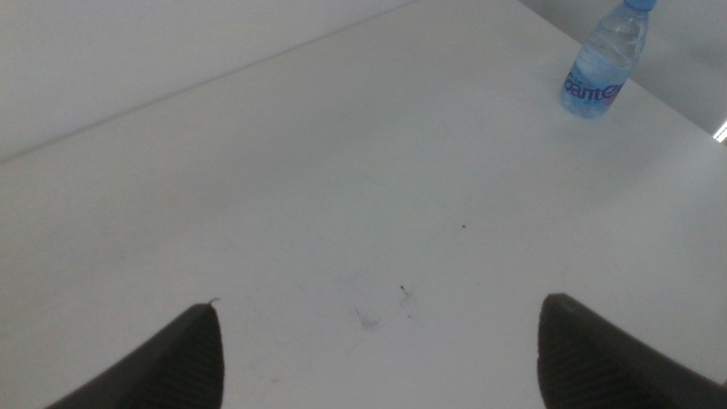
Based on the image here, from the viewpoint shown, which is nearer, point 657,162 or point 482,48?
point 657,162

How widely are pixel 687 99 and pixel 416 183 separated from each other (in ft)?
1.61

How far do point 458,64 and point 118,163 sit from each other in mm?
458

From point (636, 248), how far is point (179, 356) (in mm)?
570

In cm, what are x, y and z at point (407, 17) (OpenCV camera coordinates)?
(6.6, -28.5, 79.5)

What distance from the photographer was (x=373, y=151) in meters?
0.63

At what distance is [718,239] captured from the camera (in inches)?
22.82

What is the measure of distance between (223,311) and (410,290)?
0.18 metres

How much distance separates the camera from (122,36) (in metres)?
0.55

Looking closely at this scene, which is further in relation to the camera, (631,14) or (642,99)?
(642,99)

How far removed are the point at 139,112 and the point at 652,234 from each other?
2.003 ft

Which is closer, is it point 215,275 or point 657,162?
point 215,275

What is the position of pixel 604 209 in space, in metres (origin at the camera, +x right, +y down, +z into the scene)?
(0.272, 0.006, 0.591)

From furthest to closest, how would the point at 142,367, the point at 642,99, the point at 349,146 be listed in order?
1. the point at 642,99
2. the point at 349,146
3. the point at 142,367

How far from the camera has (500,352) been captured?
0.48 metres

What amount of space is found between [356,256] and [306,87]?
27.0 cm

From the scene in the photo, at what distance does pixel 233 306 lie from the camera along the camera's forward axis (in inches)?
19.33

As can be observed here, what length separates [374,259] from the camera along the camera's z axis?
1.753ft

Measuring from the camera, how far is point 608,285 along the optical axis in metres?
0.53

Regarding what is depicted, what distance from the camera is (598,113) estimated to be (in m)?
0.65

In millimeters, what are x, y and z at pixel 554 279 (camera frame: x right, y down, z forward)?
(193, 76, 530)

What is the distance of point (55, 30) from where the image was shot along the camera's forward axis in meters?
0.50

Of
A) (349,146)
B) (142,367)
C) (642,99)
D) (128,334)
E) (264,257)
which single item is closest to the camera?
(142,367)
